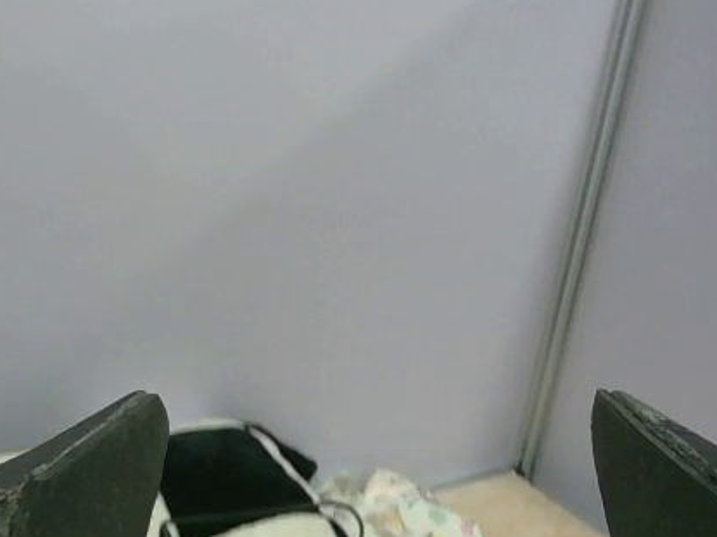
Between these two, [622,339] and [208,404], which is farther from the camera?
[622,339]

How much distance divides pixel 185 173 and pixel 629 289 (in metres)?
0.633

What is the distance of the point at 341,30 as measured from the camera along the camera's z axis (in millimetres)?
829

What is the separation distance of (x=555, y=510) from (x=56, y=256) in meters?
0.755

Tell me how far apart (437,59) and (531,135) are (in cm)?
19.5

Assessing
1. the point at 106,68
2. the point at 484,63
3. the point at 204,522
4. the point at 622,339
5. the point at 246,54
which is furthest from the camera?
the point at 622,339

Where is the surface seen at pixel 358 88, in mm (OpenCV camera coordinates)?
(0, -203, 862)

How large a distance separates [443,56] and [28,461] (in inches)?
34.26

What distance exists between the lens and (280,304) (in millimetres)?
884

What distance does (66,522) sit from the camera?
0.099 meters

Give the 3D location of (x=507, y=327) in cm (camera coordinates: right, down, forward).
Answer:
(22.1, 8.8, 110.5)

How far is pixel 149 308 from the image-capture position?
0.797 m

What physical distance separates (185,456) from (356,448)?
0.361 meters

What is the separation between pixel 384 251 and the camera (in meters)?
0.944

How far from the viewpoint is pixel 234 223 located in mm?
823

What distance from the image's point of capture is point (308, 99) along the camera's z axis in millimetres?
830

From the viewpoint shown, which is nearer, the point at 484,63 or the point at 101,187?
the point at 101,187

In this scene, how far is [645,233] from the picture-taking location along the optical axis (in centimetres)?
102.3

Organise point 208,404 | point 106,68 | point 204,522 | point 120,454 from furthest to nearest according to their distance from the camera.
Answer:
1. point 208,404
2. point 106,68
3. point 204,522
4. point 120,454

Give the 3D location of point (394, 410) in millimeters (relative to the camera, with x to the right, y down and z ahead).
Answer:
(51, 197, 1028)

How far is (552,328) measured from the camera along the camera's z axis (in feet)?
3.753

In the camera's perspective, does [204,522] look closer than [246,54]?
Yes

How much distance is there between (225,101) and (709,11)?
62.2 cm
